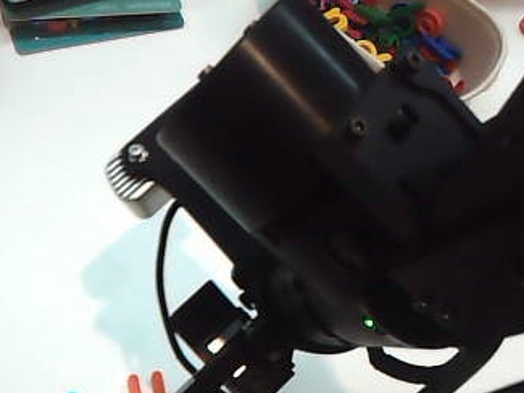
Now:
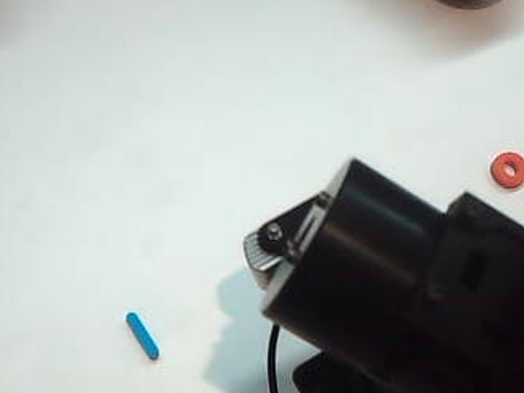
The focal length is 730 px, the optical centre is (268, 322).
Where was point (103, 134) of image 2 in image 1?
[61, 215]
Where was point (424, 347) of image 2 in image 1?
moved
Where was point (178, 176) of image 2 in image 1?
[130, 261]
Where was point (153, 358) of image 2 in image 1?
out of view
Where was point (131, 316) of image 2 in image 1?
out of view
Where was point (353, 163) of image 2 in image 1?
moved
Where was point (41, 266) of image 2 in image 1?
out of view
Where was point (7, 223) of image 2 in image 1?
out of view
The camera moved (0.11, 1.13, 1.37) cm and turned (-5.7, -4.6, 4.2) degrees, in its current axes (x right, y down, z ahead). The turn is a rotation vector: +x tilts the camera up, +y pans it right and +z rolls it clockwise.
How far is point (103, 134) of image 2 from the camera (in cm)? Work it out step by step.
Match in image 1: (61, 215)
Lens distortion: small
Corrected for the turn = (61, 215) rotated by (5.7, 4.6, -4.2) degrees = (110, 156)
Disparity in y = 156 - 134 = 22 px
Pixels from centre = 156 - 322 = -166 px
Depth = (focal length * move down - pixels from centre * move ahead) / disparity = (730 * 1.13 - (-166) * 1.37) / 22 = (824.9 - (-227.42)) / 22 = 1052.32 / 22 = 47.8 cm
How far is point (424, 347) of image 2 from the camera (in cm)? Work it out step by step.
Match in image 1: it moved, so can't triangulate
Estimated depth: about 21.6 cm
